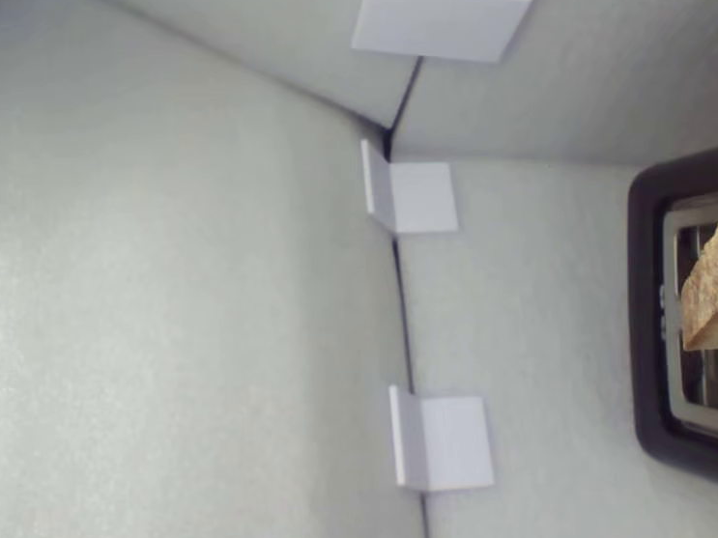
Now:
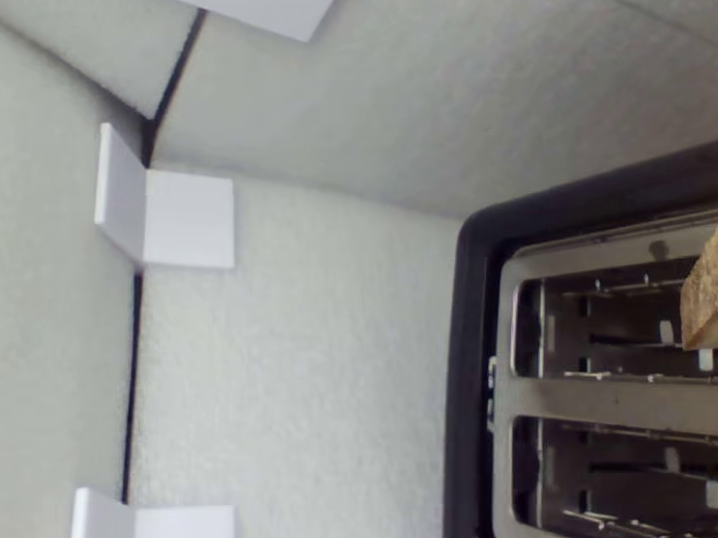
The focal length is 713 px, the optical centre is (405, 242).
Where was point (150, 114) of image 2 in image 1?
[389, 126]
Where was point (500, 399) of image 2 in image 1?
[669, 316]
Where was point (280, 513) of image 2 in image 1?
[513, 401]
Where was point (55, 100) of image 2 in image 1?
[332, 133]
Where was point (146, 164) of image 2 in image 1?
[388, 160]
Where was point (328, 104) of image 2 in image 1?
[515, 99]
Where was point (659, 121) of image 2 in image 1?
out of view
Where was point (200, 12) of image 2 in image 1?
[420, 58]
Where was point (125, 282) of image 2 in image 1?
[388, 249]
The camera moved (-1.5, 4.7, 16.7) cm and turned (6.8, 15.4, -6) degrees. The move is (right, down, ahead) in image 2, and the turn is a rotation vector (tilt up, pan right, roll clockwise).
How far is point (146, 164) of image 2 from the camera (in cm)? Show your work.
Same point in image 1: (388, 160)
Lens distortion: small
Corrected for the turn = (388, 160) rotated by (-6.8, -15.4, 6) degrees = (196, 232)
Shift in y = 232 - 164 = 68 px
Pixels from centre = 232 - 242 = -10 px
Depth = (focal length * move down - pixels from centre * move ahead) / shift = (713 * 4.7 - (-10) * 16.7) / 68 = (3351.1 - (-167)) / 68 = 3518.1 / 68 = 51.7 cm
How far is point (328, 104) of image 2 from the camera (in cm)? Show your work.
Same point in image 1: (515, 99)
Lens distortion: small
Corrected for the turn = (515, 99) rotated by (-6.8, -15.4, 6) degrees = (332, 188)
Shift in y = 188 - 104 = 84 px
Pixels from centre = 188 - 242 = -54 px
Depth = (focal length * move down - pixels from centre * move ahead) / shift = (713 * 4.7 - (-54) * 16.7) / 84 = (3351.1 - (-901.8)) / 84 = 4252.9 / 84 = 50.6 cm
